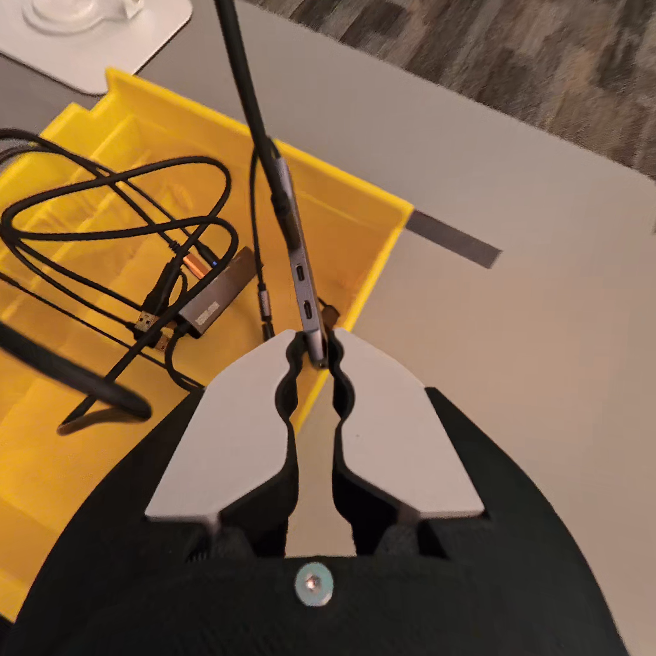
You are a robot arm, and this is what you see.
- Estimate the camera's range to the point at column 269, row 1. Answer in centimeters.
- 155.3 cm
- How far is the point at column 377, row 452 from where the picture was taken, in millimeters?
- 75 mm
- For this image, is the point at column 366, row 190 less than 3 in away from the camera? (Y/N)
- N
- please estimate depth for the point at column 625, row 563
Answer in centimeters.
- 25.3 cm
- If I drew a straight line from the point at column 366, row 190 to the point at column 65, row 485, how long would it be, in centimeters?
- 28.2 cm
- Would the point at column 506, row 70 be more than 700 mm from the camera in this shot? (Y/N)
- Y
